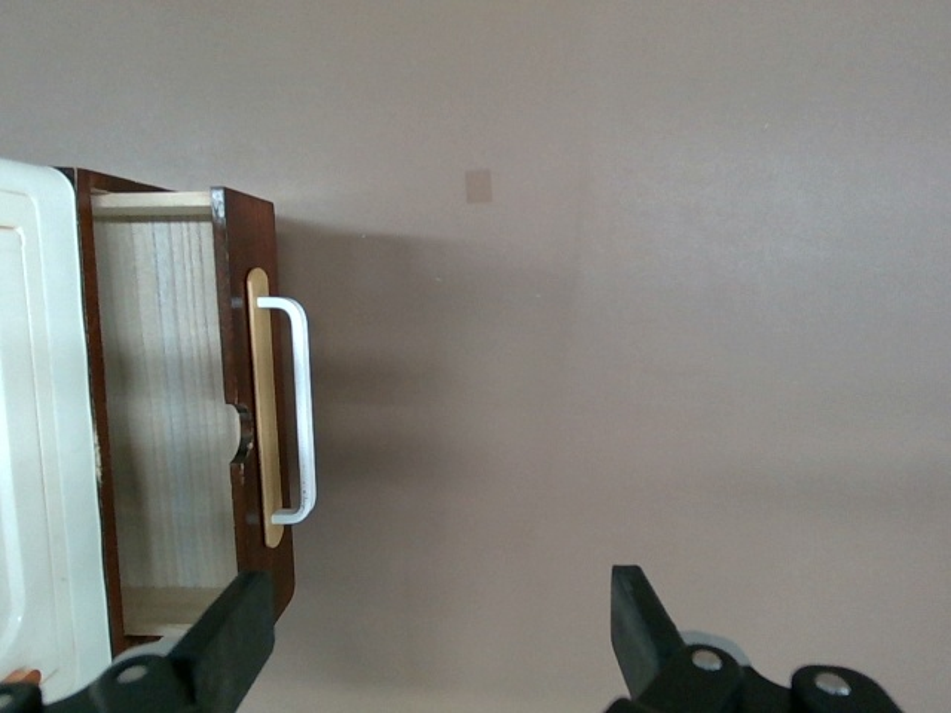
L/R offset from the gripper to the drawer at x=165, y=416: Left: 8.7 in
gripper approach distance the drawer at x=165, y=416: 10.5 in
